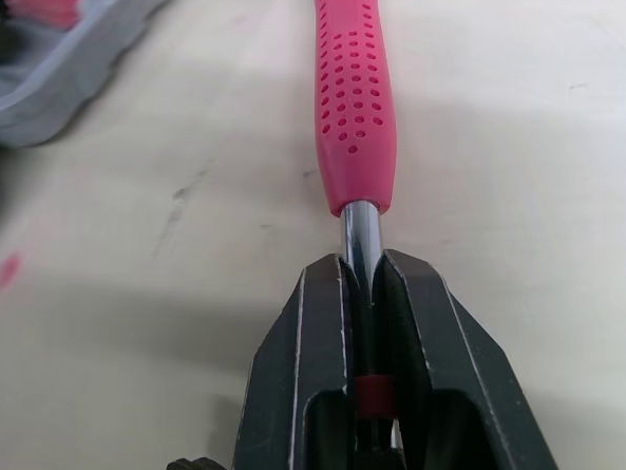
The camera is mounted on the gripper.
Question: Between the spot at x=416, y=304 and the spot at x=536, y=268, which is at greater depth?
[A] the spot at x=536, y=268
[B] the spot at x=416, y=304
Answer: A

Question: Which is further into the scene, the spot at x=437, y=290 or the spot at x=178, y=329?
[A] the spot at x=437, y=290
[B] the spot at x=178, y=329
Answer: B

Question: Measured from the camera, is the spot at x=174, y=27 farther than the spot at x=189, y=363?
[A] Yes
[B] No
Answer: A

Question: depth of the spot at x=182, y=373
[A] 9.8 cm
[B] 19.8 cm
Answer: A

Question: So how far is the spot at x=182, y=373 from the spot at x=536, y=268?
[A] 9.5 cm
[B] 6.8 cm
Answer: A

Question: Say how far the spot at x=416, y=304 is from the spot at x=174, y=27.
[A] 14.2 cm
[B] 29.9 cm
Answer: A

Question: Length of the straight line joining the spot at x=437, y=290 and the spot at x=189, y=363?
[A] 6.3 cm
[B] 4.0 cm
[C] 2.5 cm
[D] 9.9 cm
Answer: A

